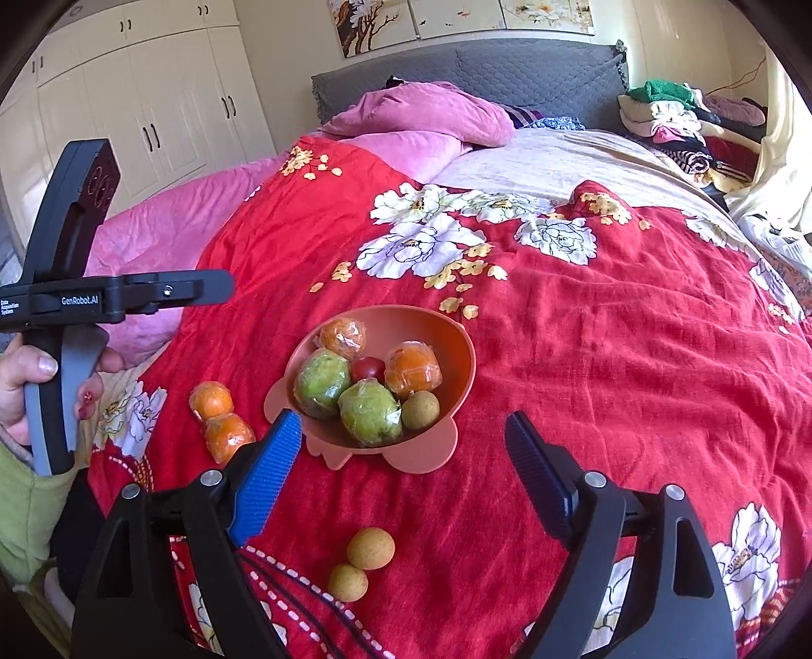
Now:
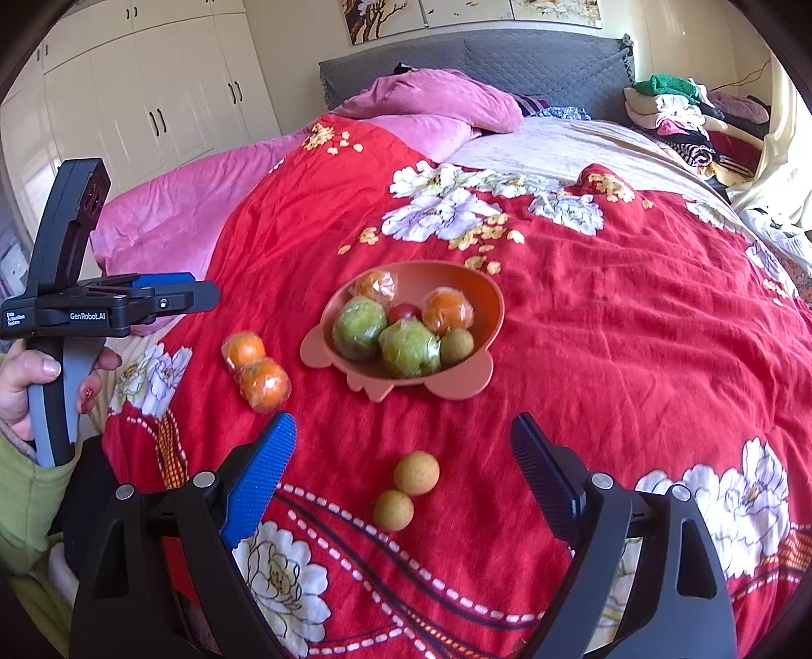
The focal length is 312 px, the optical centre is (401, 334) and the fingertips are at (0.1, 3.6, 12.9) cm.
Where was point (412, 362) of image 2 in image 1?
[369, 432]
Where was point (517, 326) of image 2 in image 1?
[491, 384]
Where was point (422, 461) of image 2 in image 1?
[376, 539]
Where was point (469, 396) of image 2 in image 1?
[429, 471]
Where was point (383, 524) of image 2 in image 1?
[339, 595]
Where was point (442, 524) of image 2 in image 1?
[395, 601]
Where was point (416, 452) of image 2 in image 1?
[371, 529]
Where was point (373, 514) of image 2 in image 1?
[328, 585]
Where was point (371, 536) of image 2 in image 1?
[328, 602]
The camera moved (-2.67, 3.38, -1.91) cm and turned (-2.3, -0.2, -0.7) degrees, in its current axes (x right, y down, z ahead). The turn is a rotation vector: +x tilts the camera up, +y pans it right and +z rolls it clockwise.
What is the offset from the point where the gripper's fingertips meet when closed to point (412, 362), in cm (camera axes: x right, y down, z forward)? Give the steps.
Same point in image 1: (369, 432)
Lens distortion: small
Corrected for the turn = (369, 432) rotated by (2.3, 0.2, 0.7) degrees = (369, 418)
Disparity in y = 418 − 362 = 56 px
Pixels from centre = 418 − 334 = 84 px
Depth = (focal length × move down − pixels from centre × move ahead) ÷ disparity = (312 × 3.38 − 84 × (-1.91)) ÷ 56 = (1054.56 − (-160.44)) ÷ 56 = 1215 ÷ 56 = 21.7 cm
Right of the camera = (x − centre x) × depth ÷ focal length = (412 − 401) × 21.7 ÷ 312 = 0.8 cm
Down from the camera = (y − centre y) × depth ÷ focal length = (362 − 334) × 21.7 ÷ 312 = 1.9 cm
From the fingertips = (right, down, depth) − fingertips = (0.8, 1.9, 21.7) − (0.1, 3.6, 12.9) = (0.7, -1.7, 8.8) cm
Would closing now pinch that exact spot? no
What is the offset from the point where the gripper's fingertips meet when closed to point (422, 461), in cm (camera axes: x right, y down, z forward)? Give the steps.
Same point in image 1: (376, 539)
Lens distortion: too large to triangulate
Depth ≈ 16.4 cm
Right of the camera ≈ 1.1 cm
Down from the camera ≈ 7.1 cm
From the fingertips = (right, down, depth) − fingertips = (1.1, 7.1, 16.4) − (0.1, 3.6, 12.9) = (1.0, 3.5, 3.5) cm
Would closing now pinch that exact spot? no
